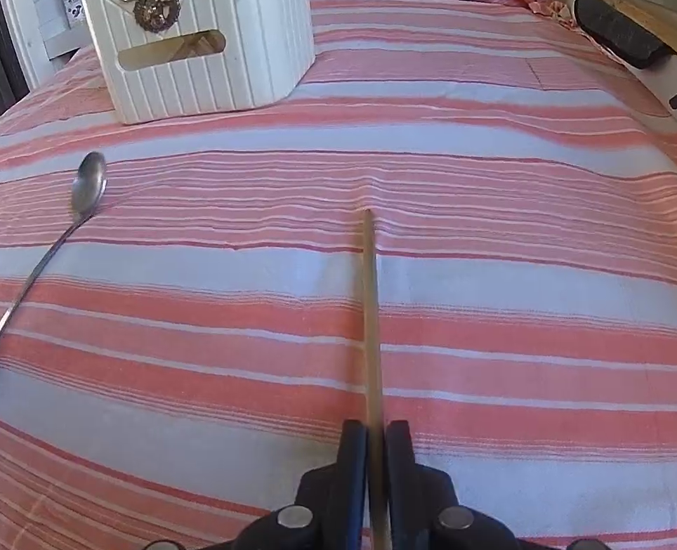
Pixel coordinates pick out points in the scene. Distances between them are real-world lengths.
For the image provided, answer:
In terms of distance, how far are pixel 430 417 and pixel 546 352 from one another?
0.162ft

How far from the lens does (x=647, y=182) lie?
19.7 centimetres

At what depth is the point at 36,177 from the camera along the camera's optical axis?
0.955ft

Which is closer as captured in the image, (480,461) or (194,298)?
(480,461)

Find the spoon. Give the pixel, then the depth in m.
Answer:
(90, 182), 0.236 m

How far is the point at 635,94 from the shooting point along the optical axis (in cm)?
28.8

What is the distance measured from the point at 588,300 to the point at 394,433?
0.10 metres

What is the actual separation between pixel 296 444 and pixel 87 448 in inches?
3.12

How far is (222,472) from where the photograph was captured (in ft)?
0.40

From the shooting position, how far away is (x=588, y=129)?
238 millimetres

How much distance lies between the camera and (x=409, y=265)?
173 mm

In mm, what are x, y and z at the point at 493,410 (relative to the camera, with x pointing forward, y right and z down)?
(126, 49, 43)

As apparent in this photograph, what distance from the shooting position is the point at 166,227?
0.21 metres

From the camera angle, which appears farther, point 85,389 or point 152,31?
point 152,31

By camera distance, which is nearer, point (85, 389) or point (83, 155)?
point (85, 389)

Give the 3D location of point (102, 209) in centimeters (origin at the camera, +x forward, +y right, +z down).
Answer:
(23.1, -14.3, -4.2)

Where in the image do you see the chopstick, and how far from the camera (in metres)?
(373, 324), 0.154 metres

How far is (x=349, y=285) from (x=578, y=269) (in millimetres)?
96

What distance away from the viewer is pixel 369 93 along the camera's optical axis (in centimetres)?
29.4
